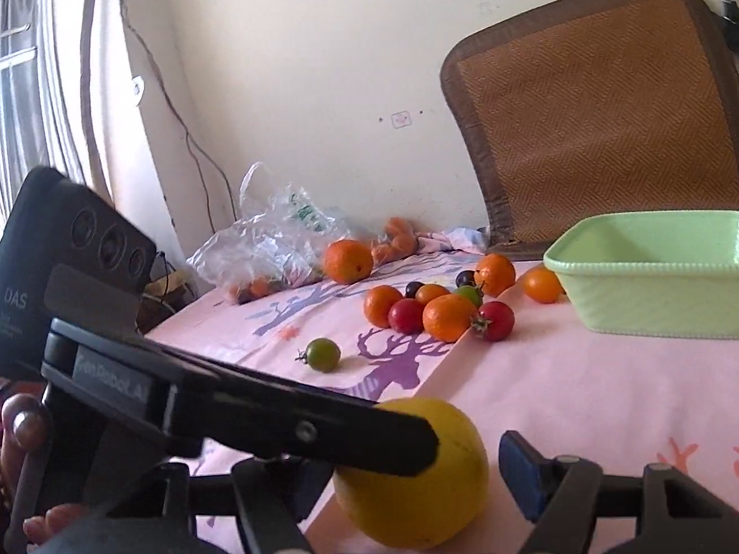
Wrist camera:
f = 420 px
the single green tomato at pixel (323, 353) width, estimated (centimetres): 2.9
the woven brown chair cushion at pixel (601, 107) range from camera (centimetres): 42.4
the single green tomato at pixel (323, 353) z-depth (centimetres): 33.0
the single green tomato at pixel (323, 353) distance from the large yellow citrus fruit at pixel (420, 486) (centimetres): 22.5
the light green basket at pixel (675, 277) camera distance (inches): 8.2
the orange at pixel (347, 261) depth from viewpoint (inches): 21.6
